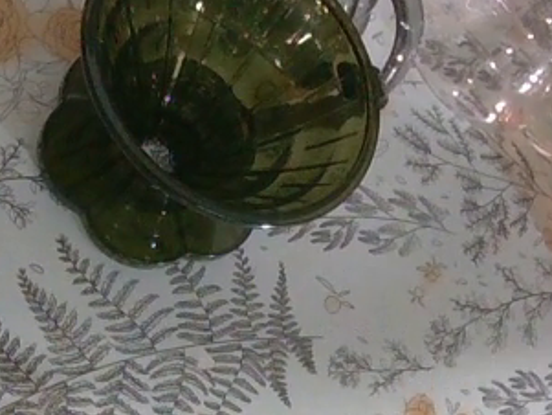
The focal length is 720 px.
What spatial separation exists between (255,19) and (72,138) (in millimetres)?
82

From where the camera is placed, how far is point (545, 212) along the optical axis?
1.363ft

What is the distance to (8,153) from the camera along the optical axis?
267mm

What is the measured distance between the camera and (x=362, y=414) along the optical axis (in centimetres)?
31.0

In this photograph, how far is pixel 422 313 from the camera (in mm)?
345

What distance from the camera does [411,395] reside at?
0.33 metres

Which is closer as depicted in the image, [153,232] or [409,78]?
[153,232]

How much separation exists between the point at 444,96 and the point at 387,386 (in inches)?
6.59

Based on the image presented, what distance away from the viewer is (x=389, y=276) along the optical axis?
13.44 inches

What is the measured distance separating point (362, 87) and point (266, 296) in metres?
0.10

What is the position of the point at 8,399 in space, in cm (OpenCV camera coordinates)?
(-9.2, 6.6, 24.0)

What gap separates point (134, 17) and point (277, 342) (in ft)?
0.47

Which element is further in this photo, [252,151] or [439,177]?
[439,177]

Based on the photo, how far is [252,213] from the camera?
0.21 m

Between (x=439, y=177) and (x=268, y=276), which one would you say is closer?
(x=268, y=276)

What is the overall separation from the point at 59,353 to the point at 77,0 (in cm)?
14.8

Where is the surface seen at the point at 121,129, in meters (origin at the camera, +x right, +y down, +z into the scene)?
(-0.043, -0.022, 0.200)

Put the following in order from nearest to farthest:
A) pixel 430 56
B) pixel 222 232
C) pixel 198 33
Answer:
pixel 198 33 < pixel 222 232 < pixel 430 56

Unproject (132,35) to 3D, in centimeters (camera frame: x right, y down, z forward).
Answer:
(-4.9, -5.9, 24.7)

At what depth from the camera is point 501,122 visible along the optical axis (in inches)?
16.29

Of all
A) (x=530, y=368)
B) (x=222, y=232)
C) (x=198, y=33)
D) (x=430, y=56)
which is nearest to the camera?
(x=198, y=33)

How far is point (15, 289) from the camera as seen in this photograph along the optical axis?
0.25 metres

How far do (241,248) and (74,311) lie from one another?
0.252 feet
